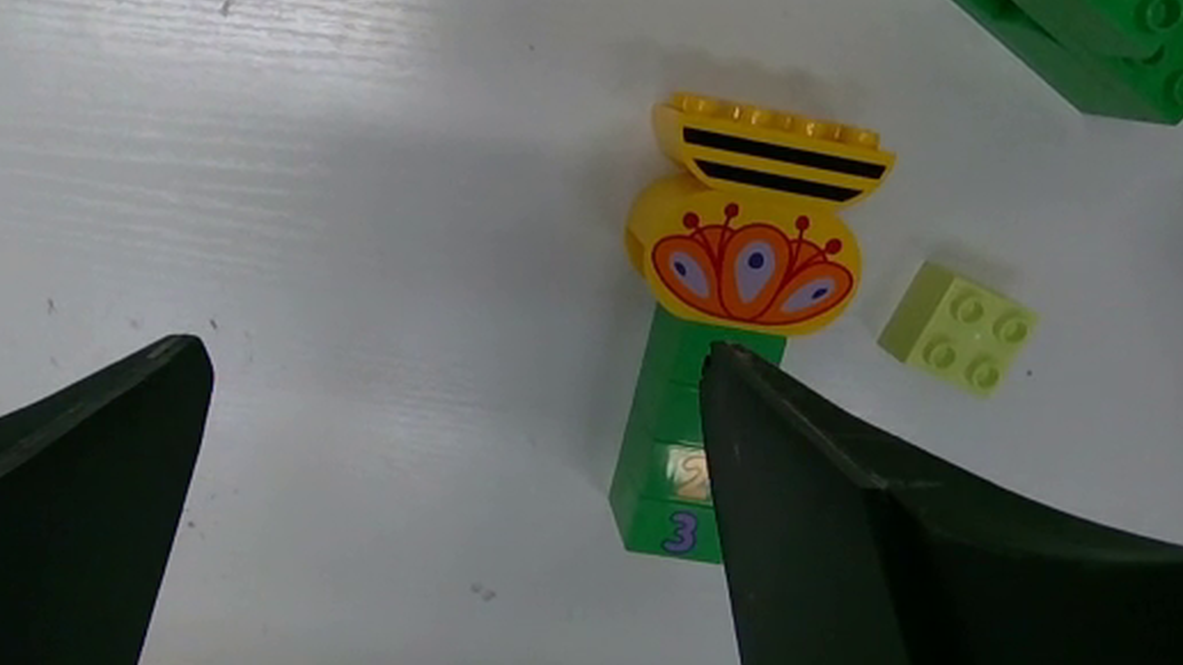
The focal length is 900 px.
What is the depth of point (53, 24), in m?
0.264
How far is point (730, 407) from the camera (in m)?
0.128
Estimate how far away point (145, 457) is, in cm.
12.5
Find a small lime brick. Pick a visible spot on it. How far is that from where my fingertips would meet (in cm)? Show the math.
Where the fingertips would meet: pixel (440, 361), depth ≈ 14.9 cm
Small lime brick: pixel (959, 326), depth ≈ 27.6 cm
Forward = object depth − fingertip depth = 27.6 − 14.9 = 12.7 cm
Right of the fingertips ≈ 15.5 cm
Down from the fingertips ≈ 0.4 cm
Distance = √(forward² + right² + down²) = √(12.7² + 15.5² + 0.4²) = 20.0 cm
